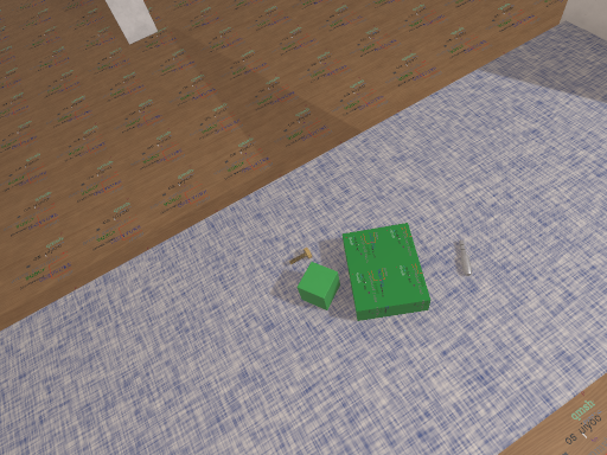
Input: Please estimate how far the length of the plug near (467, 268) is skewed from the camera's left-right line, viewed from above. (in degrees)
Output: 89
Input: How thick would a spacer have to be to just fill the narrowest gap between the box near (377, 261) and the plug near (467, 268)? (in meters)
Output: 0.066
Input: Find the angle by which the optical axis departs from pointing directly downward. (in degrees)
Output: 34
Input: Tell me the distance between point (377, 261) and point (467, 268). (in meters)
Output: 0.136
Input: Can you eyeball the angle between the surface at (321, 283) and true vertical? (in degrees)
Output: 89
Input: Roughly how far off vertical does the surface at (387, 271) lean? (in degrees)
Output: 90
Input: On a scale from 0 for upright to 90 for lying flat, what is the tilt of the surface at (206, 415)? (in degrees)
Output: 90
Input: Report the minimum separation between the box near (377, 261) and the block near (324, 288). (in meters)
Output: 0.016
